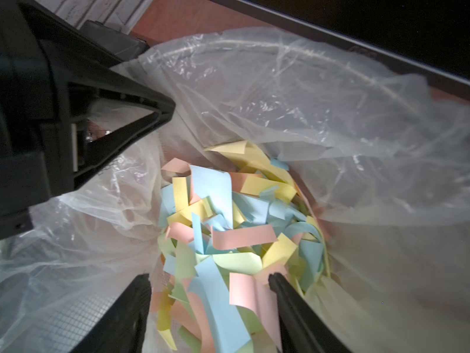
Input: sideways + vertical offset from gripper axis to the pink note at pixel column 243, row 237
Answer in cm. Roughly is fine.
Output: Right by 3 cm, down by 5 cm.
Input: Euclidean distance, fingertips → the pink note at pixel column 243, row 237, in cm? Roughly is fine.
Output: Approximately 10 cm.
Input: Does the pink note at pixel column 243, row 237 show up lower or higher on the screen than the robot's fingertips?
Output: Higher.
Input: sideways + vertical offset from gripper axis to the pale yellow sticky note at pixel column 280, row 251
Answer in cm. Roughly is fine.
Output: Right by 7 cm, down by 6 cm.
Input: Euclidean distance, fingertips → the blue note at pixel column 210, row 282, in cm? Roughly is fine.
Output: Approximately 9 cm.
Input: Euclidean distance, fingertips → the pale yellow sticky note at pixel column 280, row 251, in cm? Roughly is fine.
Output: Approximately 11 cm.
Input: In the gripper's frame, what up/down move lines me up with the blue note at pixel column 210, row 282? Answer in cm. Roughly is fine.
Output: Down by 7 cm.
